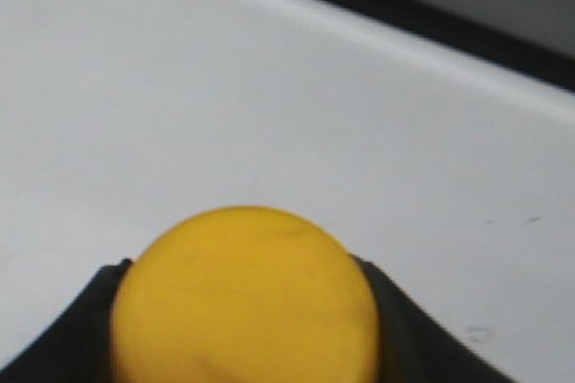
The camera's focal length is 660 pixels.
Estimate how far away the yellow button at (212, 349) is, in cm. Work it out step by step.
Physical span: about 3.7 cm
Edges: (112, 349), (376, 349)
Span in the image = 376 - 112 = 264 px
Distance = focal length * physical span / span in the image = 660 * 3.7 / 264 = 9.2 cm
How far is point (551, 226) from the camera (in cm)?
25.1
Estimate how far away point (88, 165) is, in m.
0.228
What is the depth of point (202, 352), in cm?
9.0
